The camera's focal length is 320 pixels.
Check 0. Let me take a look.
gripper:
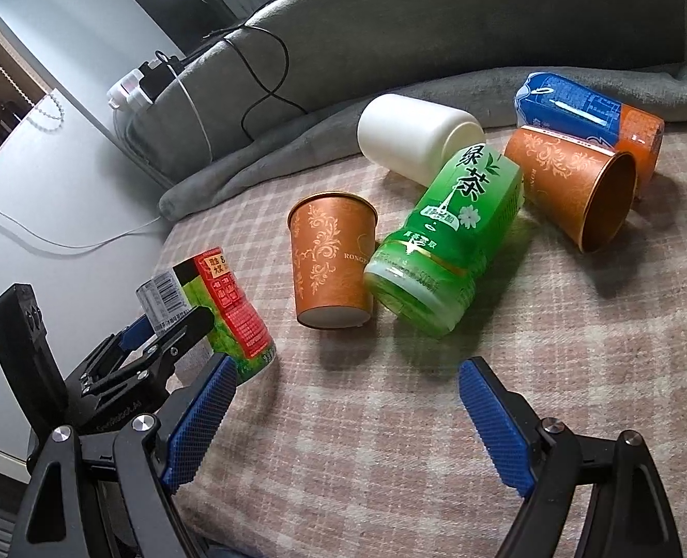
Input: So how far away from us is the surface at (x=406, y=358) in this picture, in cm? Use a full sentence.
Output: The camera depth at the surface at (x=406, y=358) is 20.5cm.
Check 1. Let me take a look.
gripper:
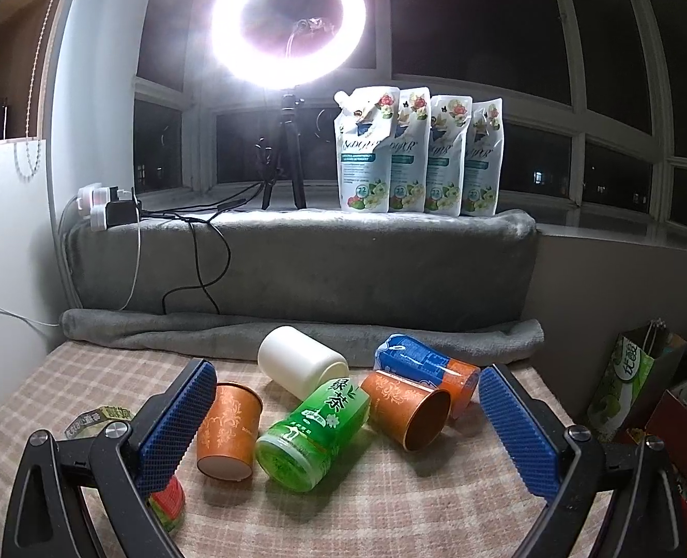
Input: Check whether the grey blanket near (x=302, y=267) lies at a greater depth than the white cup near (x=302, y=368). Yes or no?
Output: yes
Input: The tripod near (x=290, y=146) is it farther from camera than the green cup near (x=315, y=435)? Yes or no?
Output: yes
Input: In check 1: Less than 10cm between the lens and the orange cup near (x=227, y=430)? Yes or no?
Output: no
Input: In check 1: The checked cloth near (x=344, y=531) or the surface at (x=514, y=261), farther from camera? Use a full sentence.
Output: Comparing the checked cloth near (x=344, y=531) with the surface at (x=514, y=261), the object at greater depth is the surface at (x=514, y=261).
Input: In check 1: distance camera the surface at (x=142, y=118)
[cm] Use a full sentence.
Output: The surface at (x=142, y=118) appears at a camera distance of 76.8cm.
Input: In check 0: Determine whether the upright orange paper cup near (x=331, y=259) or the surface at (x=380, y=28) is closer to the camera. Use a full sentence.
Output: From the camera's viewpoint, the closer of the upright orange paper cup near (x=331, y=259) and the surface at (x=380, y=28) is the upright orange paper cup near (x=331, y=259).
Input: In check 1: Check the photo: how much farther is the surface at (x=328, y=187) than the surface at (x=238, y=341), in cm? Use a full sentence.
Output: The surface at (x=328, y=187) is farther from the camera than the surface at (x=238, y=341) by 72.1cm.
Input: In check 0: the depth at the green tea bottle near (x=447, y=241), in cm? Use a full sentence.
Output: The depth of the green tea bottle near (x=447, y=241) is 16.4cm.
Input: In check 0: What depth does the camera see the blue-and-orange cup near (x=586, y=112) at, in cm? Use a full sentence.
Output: Along the camera's viewing axis, the blue-and-orange cup near (x=586, y=112) is 15.1cm out.
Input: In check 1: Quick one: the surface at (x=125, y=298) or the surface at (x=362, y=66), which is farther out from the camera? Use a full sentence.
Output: From the camera's viewpoint, the farther of the surface at (x=362, y=66) and the surface at (x=125, y=298) is the surface at (x=362, y=66).
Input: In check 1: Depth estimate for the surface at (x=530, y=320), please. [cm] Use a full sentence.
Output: The distance from the camera to the surface at (x=530, y=320) comes out to 43.1cm.
